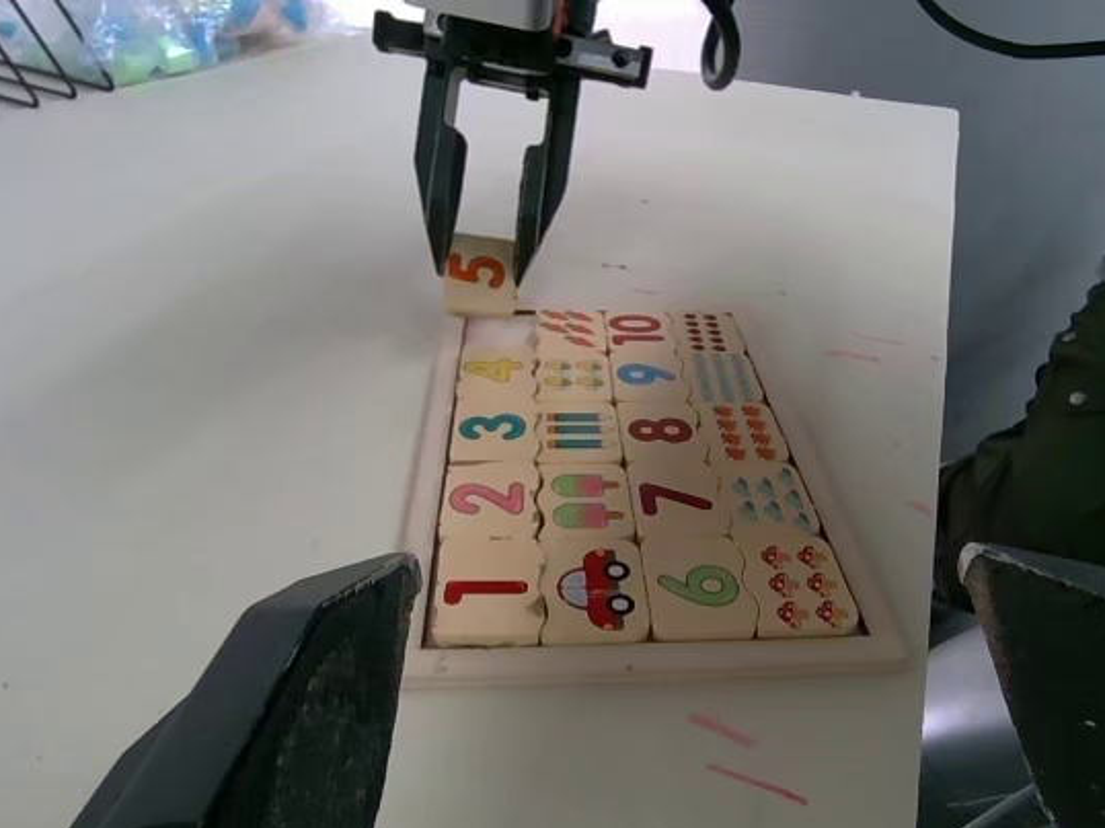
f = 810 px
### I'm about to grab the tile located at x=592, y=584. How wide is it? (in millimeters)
The tile located at x=592, y=584 is roughly 27 millimeters across.

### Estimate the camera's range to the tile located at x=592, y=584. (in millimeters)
The z-distance from the camera to the tile located at x=592, y=584 is 213 millimeters.

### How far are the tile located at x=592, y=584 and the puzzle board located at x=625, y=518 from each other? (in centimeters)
The tile located at x=592, y=584 and the puzzle board located at x=625, y=518 are 2.9 centimeters apart.

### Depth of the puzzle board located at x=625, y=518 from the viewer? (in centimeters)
From where the picture was taken, the puzzle board located at x=625, y=518 is about 23.5 centimeters away.

